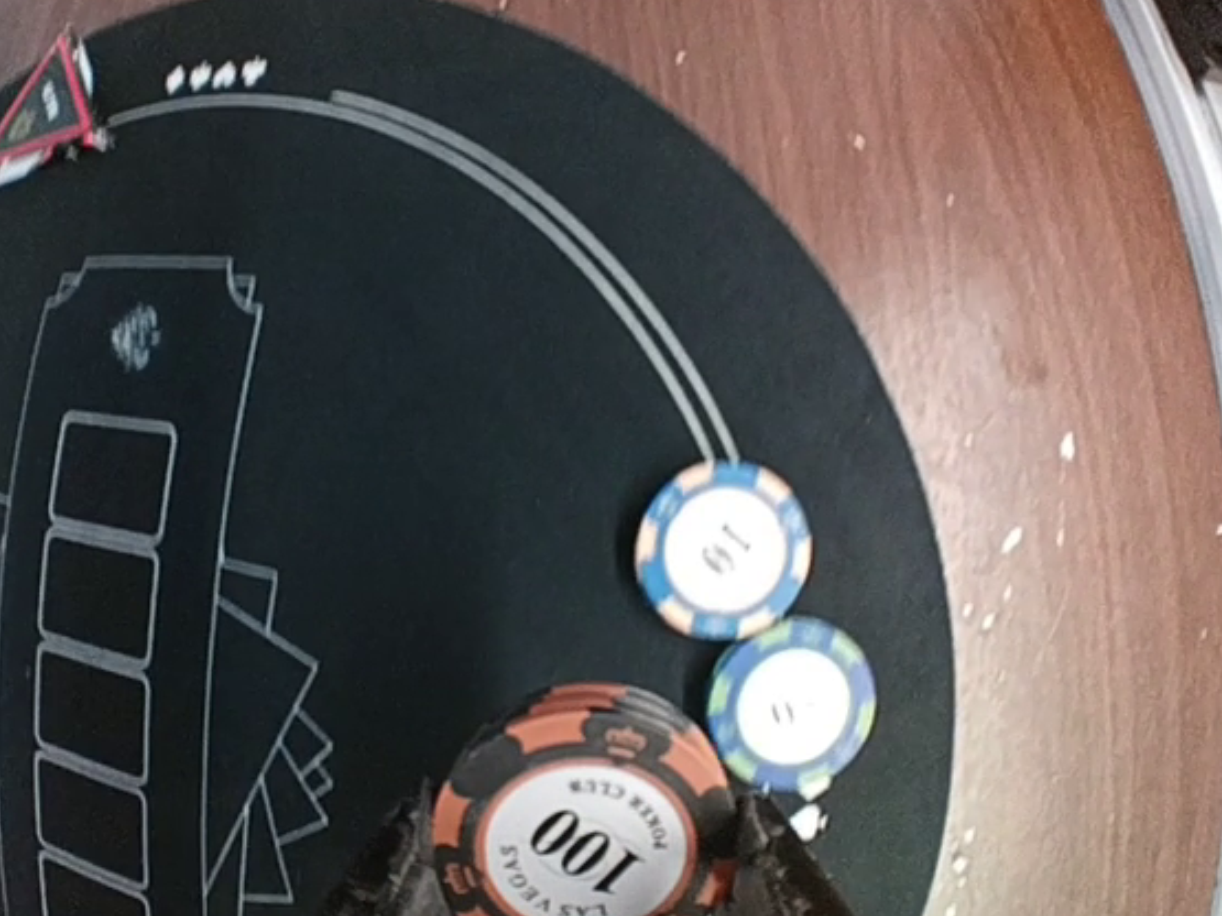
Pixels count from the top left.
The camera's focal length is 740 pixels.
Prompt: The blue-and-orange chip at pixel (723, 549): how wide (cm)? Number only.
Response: 4.1

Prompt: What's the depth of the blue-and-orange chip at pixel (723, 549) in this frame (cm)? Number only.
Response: 16.5

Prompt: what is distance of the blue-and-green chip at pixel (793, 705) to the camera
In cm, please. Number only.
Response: 15.9

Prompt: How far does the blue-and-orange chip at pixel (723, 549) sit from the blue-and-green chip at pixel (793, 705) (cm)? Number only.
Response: 4.0

